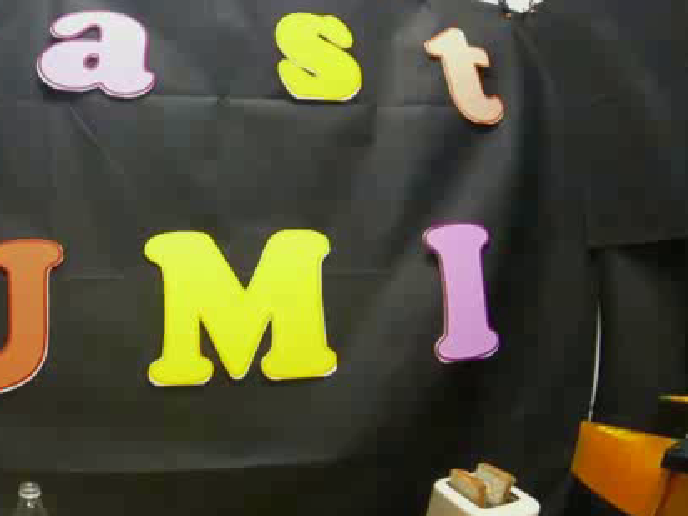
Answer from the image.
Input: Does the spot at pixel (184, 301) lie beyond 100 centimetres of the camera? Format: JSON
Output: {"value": false}
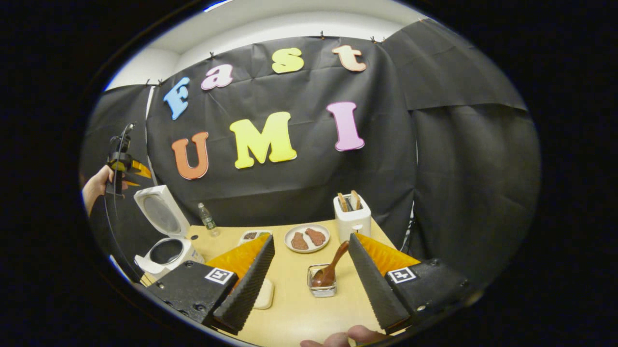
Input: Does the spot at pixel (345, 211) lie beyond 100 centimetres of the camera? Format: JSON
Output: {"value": false}
